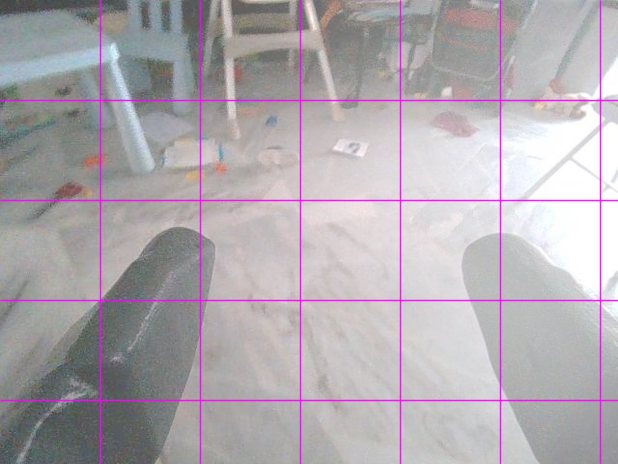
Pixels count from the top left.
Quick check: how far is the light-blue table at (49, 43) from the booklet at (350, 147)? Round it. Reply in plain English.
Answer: approx 107 centimeters
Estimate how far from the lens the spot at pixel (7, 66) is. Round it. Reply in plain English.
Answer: About 101 centimeters from the camera.
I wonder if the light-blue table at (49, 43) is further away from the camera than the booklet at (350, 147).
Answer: No
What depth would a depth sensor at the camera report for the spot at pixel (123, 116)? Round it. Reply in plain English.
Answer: I'd estimate 127 centimeters.
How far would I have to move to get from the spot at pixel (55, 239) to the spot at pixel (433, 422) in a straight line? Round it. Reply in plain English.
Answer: Roughly 113 centimeters in a straight line.
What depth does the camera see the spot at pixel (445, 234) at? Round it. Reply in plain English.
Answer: About 129 centimeters.
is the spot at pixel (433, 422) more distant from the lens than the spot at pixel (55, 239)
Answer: No
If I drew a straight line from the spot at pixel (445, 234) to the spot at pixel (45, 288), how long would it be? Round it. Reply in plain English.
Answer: Close to 117 centimeters.
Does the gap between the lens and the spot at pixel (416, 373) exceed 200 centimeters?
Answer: No
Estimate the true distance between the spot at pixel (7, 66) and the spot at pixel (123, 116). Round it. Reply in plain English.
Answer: Approximately 31 centimeters.
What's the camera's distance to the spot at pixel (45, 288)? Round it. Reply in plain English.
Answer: It's roughly 102 centimeters from the lens.
